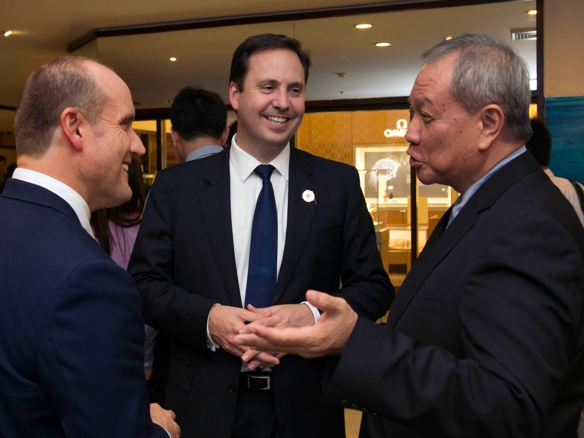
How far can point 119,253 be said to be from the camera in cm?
281

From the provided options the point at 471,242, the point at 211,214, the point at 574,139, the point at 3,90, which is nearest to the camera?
the point at 471,242

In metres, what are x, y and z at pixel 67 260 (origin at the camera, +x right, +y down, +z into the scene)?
(-0.44, 0.08, 1.16)

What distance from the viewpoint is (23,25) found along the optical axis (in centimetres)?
674

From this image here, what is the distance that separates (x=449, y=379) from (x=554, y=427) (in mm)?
304

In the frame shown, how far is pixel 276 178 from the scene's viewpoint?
2.21 metres

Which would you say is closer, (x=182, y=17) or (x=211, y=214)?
(x=211, y=214)

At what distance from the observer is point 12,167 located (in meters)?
5.81

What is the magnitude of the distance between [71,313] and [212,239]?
0.94 m

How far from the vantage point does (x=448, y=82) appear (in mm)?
1445

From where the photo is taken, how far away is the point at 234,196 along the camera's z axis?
2168 mm

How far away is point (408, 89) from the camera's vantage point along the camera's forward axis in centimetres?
572

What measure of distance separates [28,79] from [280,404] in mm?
1212

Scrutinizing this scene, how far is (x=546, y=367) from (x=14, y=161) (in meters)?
13.2

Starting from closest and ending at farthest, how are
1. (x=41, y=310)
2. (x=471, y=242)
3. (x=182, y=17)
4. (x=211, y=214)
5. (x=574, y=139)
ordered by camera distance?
(x=41, y=310) → (x=471, y=242) → (x=211, y=214) → (x=574, y=139) → (x=182, y=17)

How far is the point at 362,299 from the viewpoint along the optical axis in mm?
2116

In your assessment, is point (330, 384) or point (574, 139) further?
point (574, 139)

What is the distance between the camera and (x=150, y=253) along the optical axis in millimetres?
2111

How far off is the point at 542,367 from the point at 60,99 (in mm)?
1160

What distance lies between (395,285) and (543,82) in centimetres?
261

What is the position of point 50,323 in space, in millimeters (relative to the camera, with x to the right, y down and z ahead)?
(-453, 196, 1124)

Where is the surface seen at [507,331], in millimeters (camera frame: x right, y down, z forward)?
(409, 214, 1157)

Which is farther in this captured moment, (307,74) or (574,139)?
(574,139)
